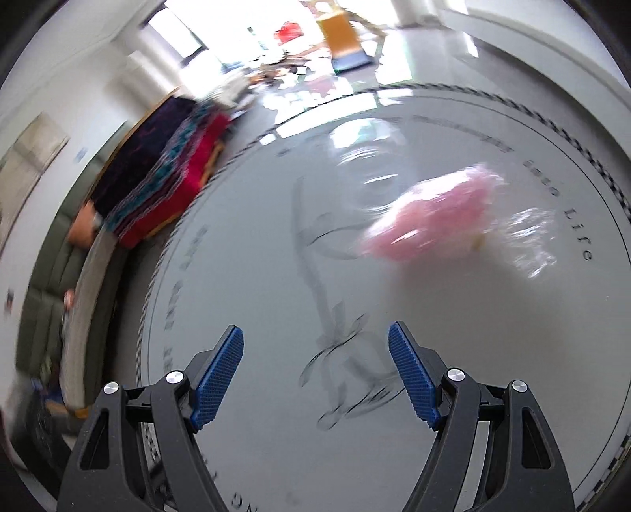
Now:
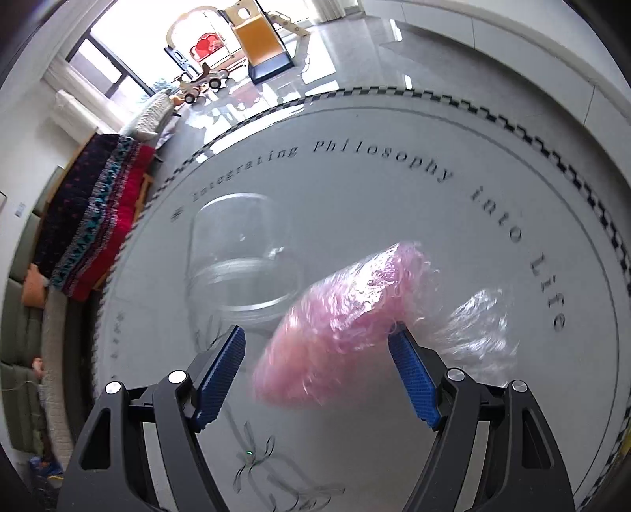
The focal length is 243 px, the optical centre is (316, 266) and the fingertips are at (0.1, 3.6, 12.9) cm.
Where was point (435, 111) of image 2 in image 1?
[498, 109]
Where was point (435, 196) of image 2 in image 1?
[497, 159]
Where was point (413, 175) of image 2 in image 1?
[478, 145]
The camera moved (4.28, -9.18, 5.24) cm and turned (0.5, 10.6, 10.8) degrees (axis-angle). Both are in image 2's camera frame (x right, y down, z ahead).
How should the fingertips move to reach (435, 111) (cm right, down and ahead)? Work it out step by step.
In image 1: (498, 109)
Lens distortion: too large to triangulate
Depth ≈ 20.3 cm
Right of the camera ≈ 13.1 cm
Down from the camera ≈ -17.0 cm
Offset = (right, down, depth) - fingertips = (13.1, -17.0, 20.3) - (0.1, 3.6, 12.9) = (13.0, -20.6, 7.4) cm
Between the fingers? no
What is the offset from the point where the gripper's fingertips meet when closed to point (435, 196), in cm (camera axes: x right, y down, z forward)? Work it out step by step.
In image 1: (497, 159)
Lens distortion: too large to triangulate
Depth ≈ 17.0 cm
Right of the camera ≈ 9.5 cm
Down from the camera ≈ -5.5 cm
Offset = (right, down, depth) - fingertips = (9.5, -5.5, 17.0) - (0.1, 3.6, 12.9) = (9.4, -9.1, 4.1) cm
Between the fingers? no
